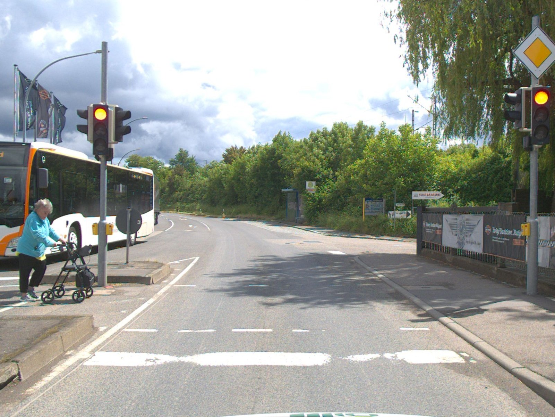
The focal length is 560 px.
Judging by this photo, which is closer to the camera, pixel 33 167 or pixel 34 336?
pixel 34 336

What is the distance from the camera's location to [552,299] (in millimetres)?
8300

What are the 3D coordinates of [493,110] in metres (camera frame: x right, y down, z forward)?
(7.56, -3.25, 19.23)

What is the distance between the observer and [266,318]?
304 inches

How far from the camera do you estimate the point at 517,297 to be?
8.59m

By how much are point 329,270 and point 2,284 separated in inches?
270

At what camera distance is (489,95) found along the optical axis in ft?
53.4

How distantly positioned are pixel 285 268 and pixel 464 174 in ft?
87.1

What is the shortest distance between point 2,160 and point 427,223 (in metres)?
11.4

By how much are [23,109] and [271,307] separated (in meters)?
25.0

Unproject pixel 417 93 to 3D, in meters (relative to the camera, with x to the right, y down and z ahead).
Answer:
(4.66, -3.64, 18.46)

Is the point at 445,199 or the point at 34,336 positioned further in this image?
the point at 445,199

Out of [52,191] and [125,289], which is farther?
[52,191]

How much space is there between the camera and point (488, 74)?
54.7 ft

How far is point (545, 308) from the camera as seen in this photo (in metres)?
7.64

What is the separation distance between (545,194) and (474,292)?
46.7 ft

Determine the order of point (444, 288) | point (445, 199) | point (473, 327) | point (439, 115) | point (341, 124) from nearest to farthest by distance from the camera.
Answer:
point (473, 327), point (444, 288), point (439, 115), point (445, 199), point (341, 124)

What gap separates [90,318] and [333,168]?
41175 millimetres

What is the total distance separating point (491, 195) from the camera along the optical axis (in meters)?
35.2

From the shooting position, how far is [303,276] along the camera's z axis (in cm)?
1210

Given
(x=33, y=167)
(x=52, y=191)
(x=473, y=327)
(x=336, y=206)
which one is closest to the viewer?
(x=473, y=327)

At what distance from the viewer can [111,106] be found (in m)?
10.3

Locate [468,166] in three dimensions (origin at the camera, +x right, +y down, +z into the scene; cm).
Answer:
(1284, -268, 3716)
